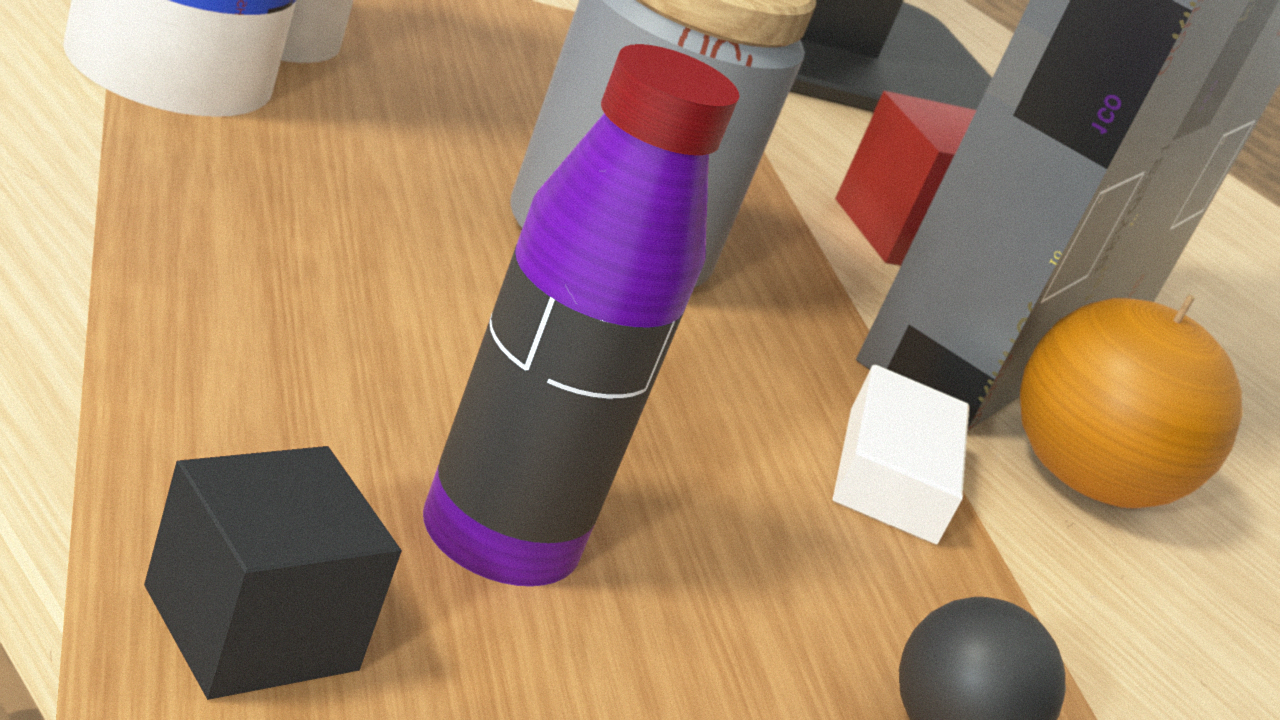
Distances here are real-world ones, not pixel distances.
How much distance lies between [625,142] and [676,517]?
0.468 ft

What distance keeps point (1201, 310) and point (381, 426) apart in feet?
1.486

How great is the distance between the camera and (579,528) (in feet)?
1.475

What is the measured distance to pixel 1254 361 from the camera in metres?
0.765

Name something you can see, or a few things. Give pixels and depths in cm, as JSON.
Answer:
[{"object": "block", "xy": [904, 455], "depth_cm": 53.8}, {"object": "bottle", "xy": [582, 324], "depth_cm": 41.1}]

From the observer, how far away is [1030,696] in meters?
0.430

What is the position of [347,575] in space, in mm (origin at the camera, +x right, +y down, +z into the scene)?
(-65, 48, 380)

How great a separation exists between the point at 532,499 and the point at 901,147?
33.2 cm

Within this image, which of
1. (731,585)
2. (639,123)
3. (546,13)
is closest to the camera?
(639,123)

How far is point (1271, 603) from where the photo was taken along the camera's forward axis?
1.919ft

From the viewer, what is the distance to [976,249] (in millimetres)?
590

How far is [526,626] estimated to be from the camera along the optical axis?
439mm

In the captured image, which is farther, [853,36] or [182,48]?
[853,36]

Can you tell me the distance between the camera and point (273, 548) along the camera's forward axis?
0.370 m

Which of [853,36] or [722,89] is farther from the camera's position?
[853,36]

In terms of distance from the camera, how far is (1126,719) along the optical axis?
0.497m

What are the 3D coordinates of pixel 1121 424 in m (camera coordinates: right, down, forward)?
(0.157, 0.021, 0.563)

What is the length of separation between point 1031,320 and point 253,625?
0.318 metres
